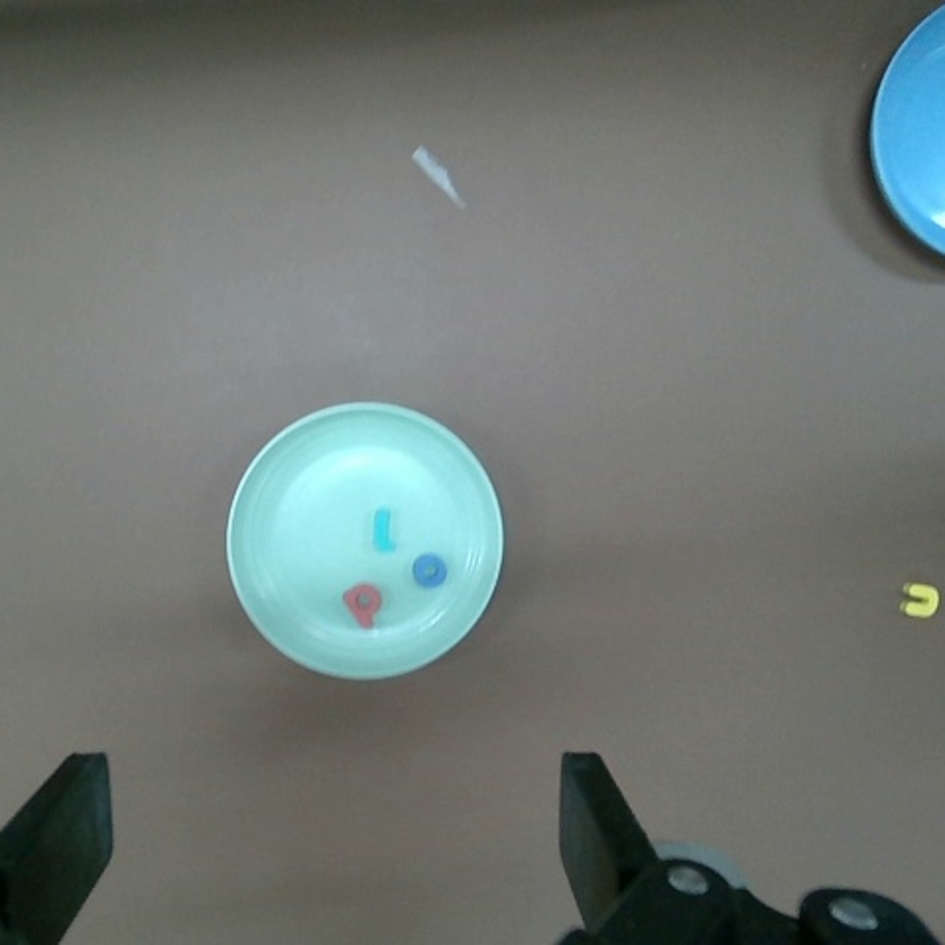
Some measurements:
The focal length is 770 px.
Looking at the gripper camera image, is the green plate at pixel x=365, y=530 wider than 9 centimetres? yes
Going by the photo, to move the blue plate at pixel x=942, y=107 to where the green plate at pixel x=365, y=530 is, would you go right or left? left
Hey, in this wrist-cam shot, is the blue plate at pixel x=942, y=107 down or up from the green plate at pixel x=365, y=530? up
